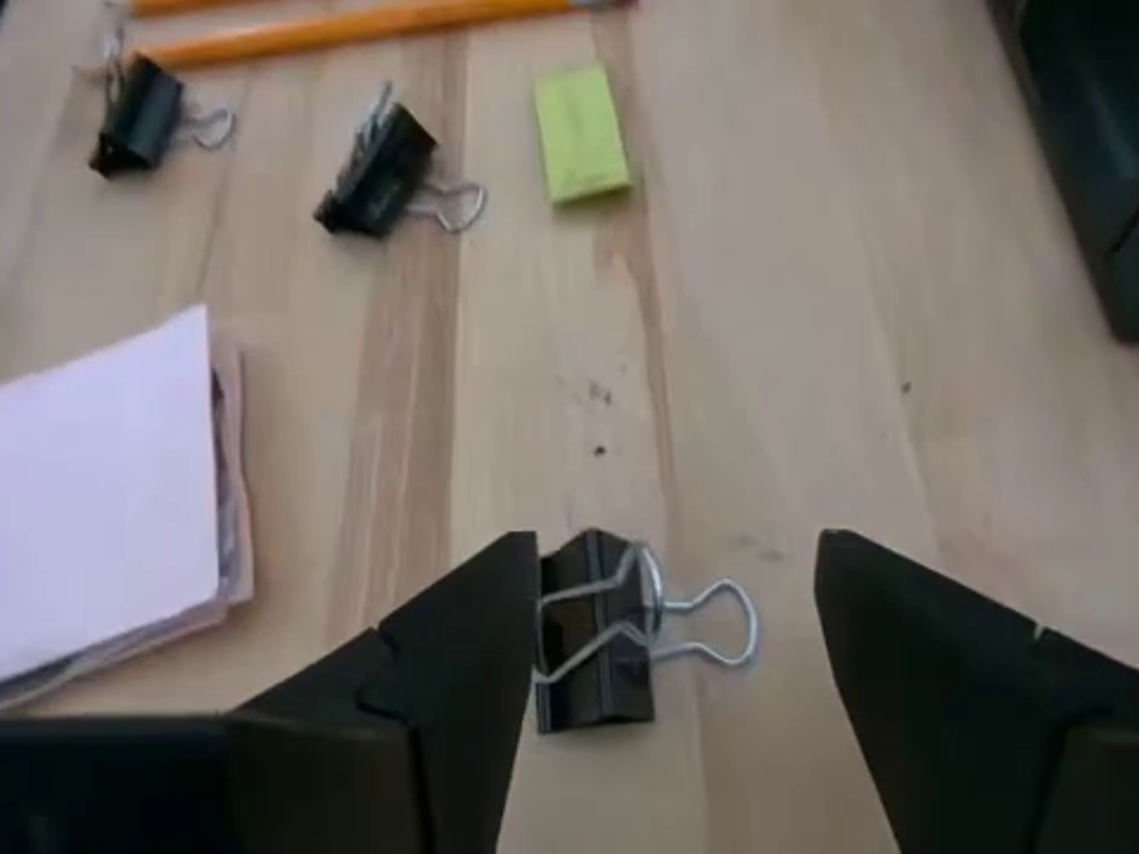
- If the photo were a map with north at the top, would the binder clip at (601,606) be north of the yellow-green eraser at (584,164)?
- No.
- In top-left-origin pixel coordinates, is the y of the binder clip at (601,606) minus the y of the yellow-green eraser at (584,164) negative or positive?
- Positive.
